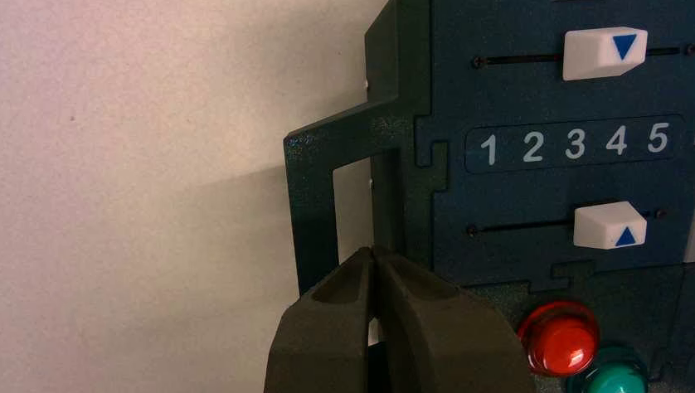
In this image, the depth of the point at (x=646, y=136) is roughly 111 millimeters.
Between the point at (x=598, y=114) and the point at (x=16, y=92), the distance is 225 millimeters.
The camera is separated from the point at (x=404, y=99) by 103 millimeters.
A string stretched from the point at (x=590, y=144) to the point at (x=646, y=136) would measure 18 millimeters.
